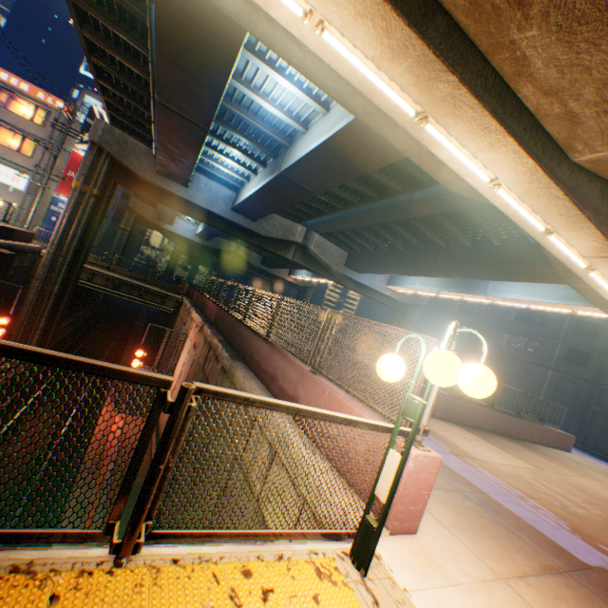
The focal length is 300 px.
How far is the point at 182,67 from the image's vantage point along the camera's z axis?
30.3ft

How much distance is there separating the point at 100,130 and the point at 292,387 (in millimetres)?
22431

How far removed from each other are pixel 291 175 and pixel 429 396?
12482 millimetres

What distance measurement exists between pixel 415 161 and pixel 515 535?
8.08 meters

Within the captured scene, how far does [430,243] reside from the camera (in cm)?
1989

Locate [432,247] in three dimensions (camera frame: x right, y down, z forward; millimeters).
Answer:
(8336, -3661, 19688)

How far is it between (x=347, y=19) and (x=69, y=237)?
22173 mm

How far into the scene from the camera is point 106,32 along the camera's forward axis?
1173 cm

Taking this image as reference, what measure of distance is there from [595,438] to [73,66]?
8306cm

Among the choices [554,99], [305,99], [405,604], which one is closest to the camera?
[405,604]

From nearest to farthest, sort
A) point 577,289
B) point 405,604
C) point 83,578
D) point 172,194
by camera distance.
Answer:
point 83,578
point 405,604
point 577,289
point 172,194

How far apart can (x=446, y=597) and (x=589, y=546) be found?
4.27 metres

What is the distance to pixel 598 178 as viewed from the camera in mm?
6871

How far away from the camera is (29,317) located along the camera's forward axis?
19.3 metres

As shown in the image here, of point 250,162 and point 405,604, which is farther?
point 250,162

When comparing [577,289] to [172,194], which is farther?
[172,194]

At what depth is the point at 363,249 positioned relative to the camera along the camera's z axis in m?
26.5

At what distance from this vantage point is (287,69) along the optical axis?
988cm

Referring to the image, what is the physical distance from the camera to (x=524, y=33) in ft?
14.4

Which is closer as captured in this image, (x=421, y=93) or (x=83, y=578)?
(x=83, y=578)

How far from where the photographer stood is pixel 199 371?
40.3 feet

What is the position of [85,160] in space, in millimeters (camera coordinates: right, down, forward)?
(-14159, -9306, 19656)

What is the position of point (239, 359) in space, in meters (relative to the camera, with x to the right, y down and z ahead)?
(-1.85, 1.61, 8.79)
